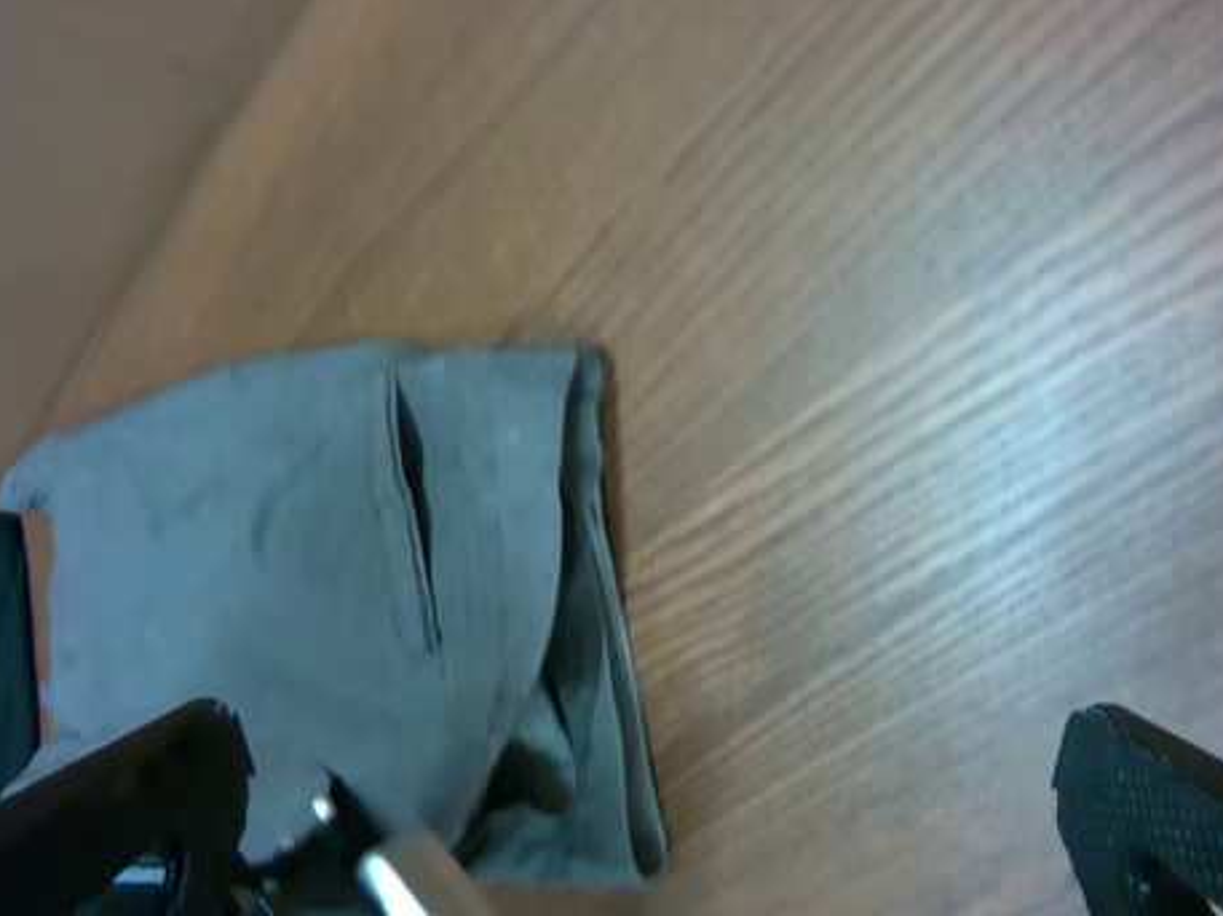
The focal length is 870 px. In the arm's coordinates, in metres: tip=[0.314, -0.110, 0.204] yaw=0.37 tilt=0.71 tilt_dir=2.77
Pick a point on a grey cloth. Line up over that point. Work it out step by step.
Grey cloth: pixel (333, 563)
Spot straight below the gripper: (1016, 558)
Offset right in the image ≈ -0.334 m
Offset up in the image ≈ -0.026 m
Image right, in the arm's axes = (cos(yaw), sin(yaw)) = (cos(0.37), sin(0.37)) = (0.932, 0.362)
Image up, in the arm's axes = (-sin(yaw), cos(yaw)) = (-0.362, 0.932)
Move = offset right × image right + offset up × image up = -0.334 × (0.932, 0.362) + (-0.026) × (-0.362, 0.932) = (-0.302, -0.145) m
New position = tip + move = (0.314, -0.110) + (-0.302, -0.145) = (0.012, -0.255) m
Length of the move = √((-0.302)² + (-0.145)²) = 0.335 m
Lined up to begin with (within 0.02 m)? 0.335 ≥ 0.02, so no
